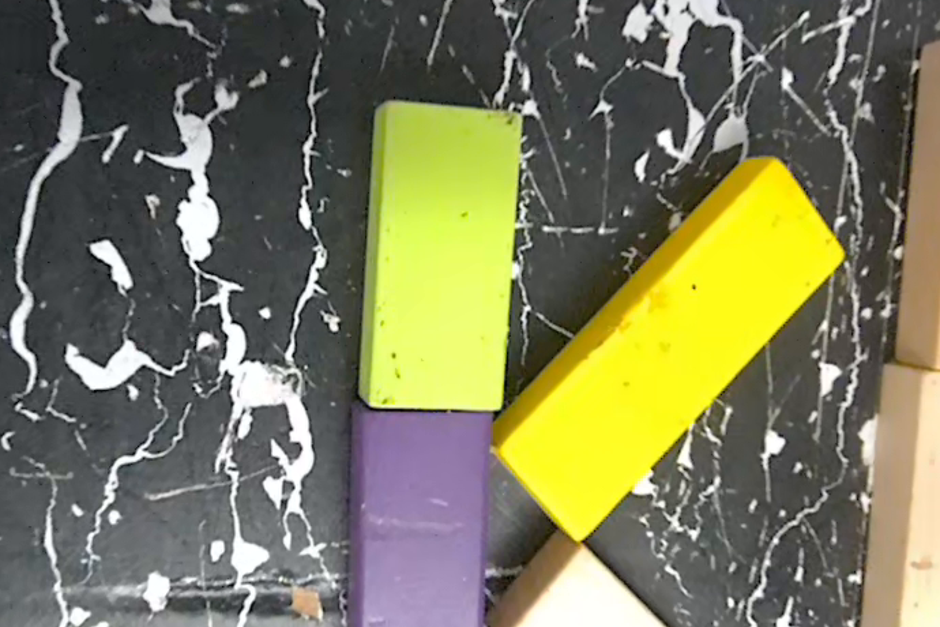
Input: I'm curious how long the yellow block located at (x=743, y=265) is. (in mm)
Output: 90 mm
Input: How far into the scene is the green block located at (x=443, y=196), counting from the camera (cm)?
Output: 19 cm
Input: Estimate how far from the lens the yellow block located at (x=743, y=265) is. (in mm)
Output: 210 mm
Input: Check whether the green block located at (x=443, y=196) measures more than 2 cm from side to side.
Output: yes
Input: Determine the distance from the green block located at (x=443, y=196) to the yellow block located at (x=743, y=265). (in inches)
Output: 3 in
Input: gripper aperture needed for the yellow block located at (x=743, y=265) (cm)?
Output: 3 cm
